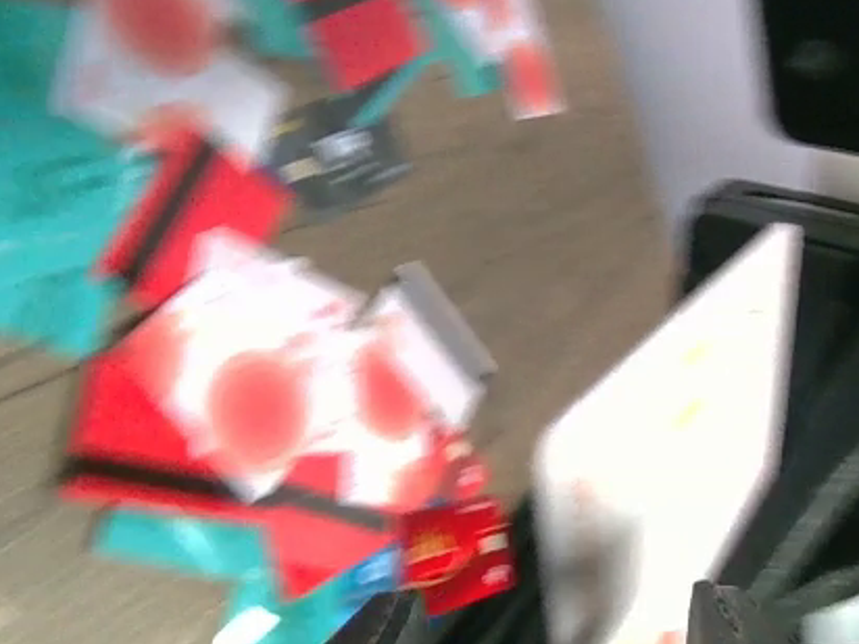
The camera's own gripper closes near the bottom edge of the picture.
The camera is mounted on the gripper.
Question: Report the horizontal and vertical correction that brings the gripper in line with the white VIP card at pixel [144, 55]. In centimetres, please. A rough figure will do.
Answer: Left 17 cm; up 4 cm

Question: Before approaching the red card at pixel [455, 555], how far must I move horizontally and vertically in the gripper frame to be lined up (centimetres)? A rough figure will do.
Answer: Left 5 cm; down 22 cm

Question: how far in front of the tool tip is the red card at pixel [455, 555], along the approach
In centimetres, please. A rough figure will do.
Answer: 28 cm

